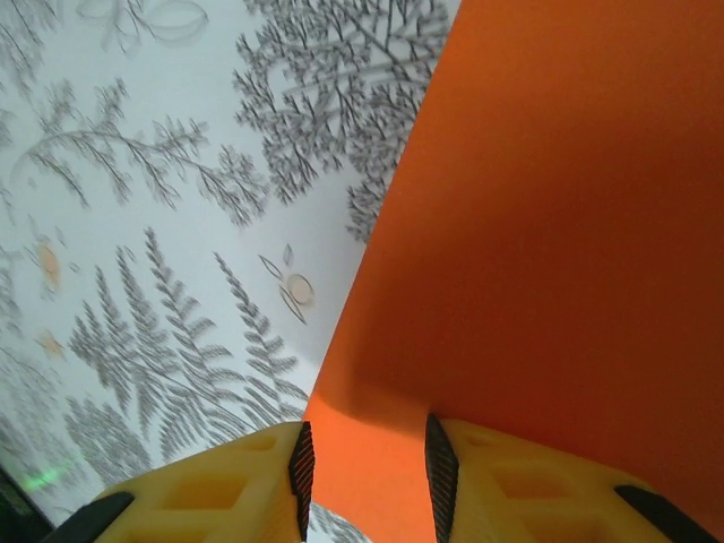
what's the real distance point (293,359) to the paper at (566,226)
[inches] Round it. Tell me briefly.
approx 3 inches
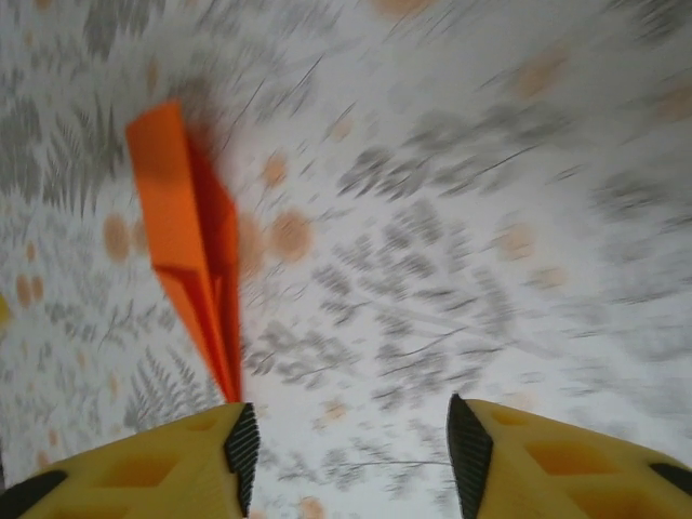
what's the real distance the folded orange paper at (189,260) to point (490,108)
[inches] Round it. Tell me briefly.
approx 7 inches
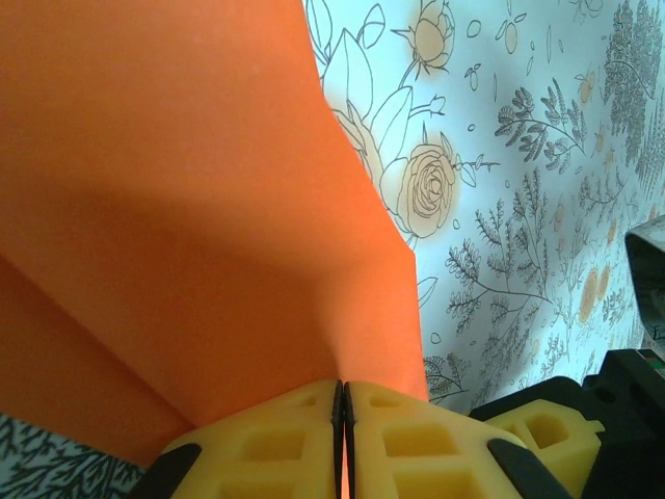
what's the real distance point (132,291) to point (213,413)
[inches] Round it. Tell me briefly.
approx 1 inch
